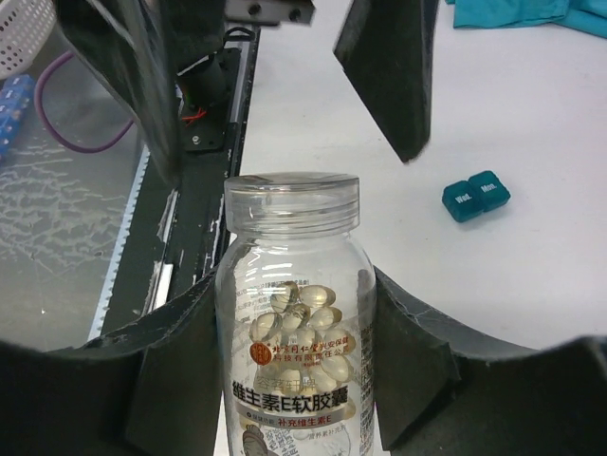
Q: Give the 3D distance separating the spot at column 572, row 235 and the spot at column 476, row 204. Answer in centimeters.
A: about 9.9 cm
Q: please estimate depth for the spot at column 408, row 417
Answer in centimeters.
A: about 8.5 cm
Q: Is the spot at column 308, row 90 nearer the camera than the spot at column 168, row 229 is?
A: nope
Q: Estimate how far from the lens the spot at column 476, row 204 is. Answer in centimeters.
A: about 37.2 cm
